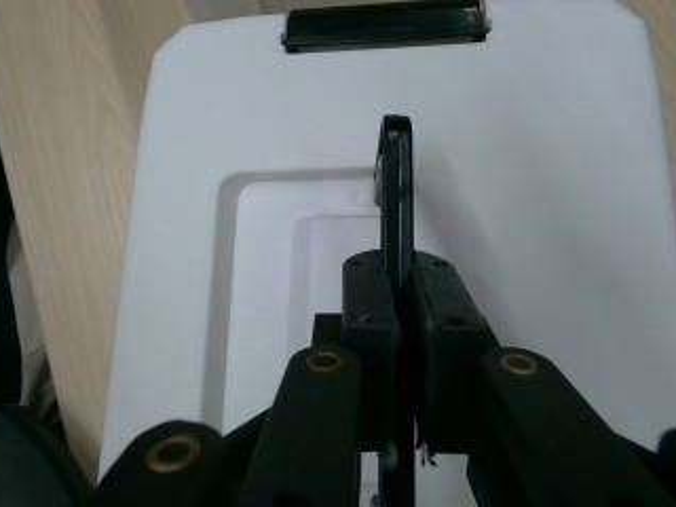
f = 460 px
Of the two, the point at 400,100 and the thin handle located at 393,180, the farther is the point at 400,100.
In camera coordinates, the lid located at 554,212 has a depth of 13.4 cm.
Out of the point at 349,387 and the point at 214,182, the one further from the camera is the point at 214,182.
